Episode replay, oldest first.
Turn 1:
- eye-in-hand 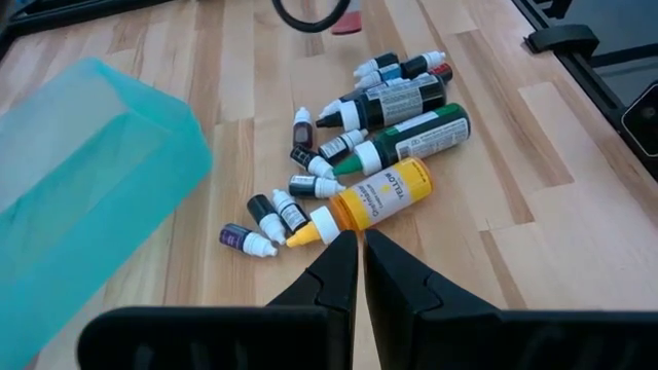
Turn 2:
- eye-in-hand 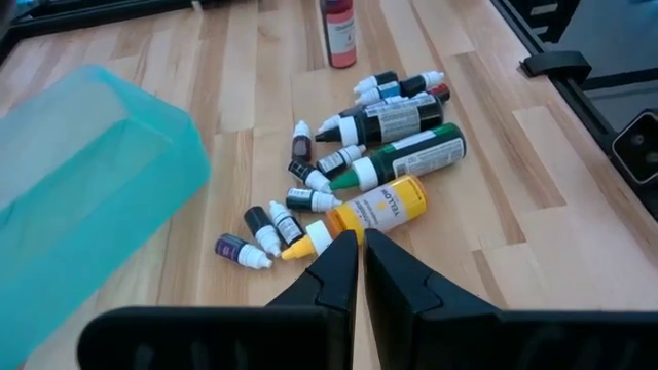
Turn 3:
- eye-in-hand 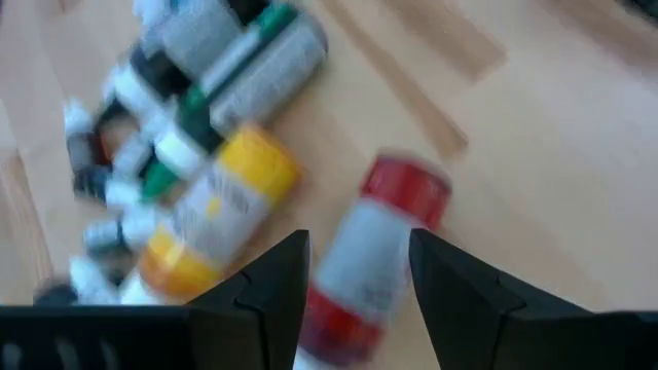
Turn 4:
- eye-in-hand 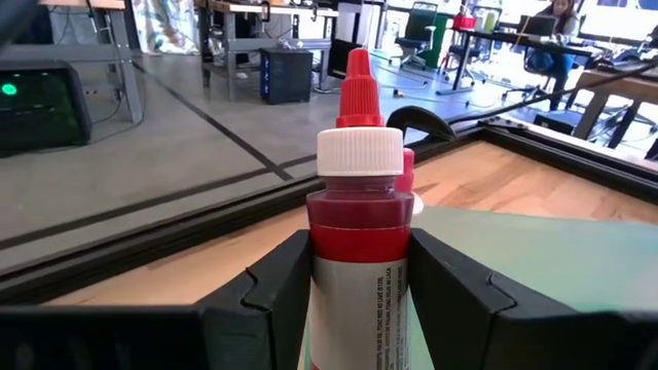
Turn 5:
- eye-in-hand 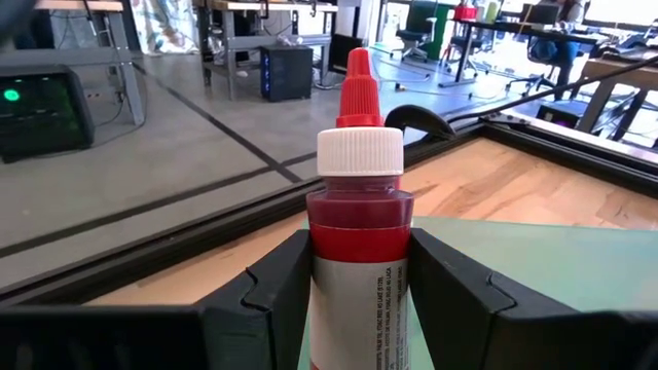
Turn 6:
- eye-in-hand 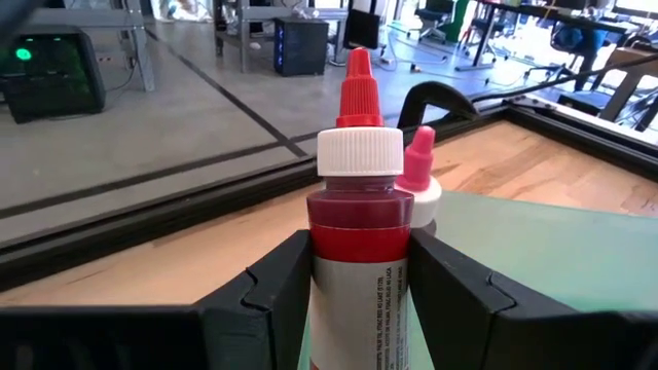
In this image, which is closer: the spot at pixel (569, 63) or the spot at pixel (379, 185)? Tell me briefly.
The spot at pixel (379, 185), it seems.

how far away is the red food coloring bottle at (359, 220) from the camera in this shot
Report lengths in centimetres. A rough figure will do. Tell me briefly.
Around 9 cm.

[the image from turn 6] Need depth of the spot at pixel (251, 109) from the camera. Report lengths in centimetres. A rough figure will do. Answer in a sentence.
The depth is 241 cm.

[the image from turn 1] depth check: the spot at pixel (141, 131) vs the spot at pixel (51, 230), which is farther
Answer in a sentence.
The farther one is the spot at pixel (141, 131).

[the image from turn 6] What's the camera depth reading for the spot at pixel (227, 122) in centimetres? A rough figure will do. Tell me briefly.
Somewhere near 220 cm.

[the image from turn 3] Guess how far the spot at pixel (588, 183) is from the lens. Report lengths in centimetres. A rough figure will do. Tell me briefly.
Depth: 14 cm.

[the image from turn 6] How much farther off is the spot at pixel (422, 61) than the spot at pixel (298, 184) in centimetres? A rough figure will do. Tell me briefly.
About 363 cm further away.

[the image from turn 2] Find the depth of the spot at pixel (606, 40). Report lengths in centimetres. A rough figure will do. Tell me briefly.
Depth: 165 cm.

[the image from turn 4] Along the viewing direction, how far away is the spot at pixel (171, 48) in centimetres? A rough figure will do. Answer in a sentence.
The camera is 419 cm from the spot at pixel (171, 48).

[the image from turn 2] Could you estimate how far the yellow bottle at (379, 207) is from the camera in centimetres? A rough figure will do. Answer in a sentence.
I'd say 25 cm.

